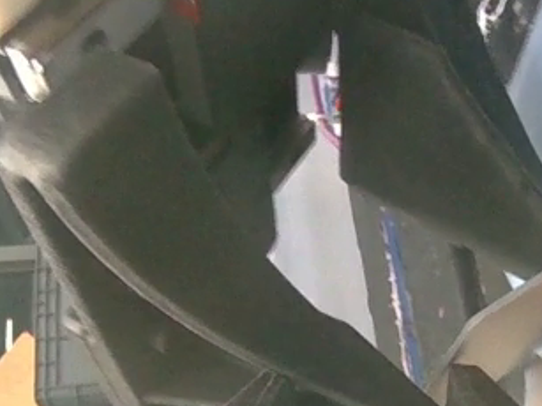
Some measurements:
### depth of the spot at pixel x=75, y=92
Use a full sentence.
The camera is separated from the spot at pixel x=75, y=92 by 10.4 centimeters.

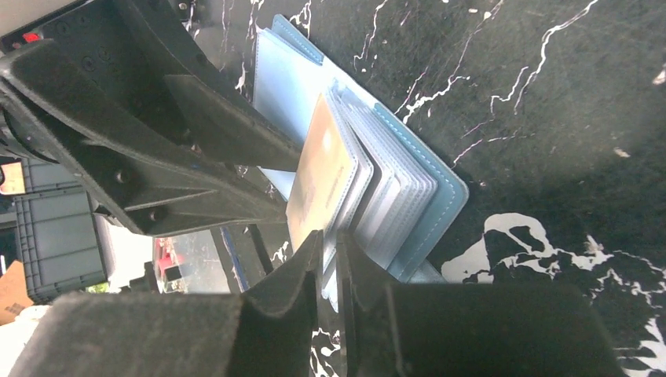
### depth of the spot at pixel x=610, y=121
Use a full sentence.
The camera is separated from the spot at pixel x=610, y=121 by 8.4 centimeters.

